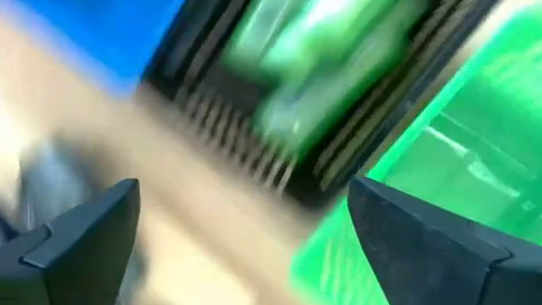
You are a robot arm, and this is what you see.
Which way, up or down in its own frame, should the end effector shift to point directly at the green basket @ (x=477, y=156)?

down

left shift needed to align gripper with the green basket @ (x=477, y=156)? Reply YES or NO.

NO

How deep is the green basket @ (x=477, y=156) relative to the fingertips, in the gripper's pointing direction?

8.0 cm

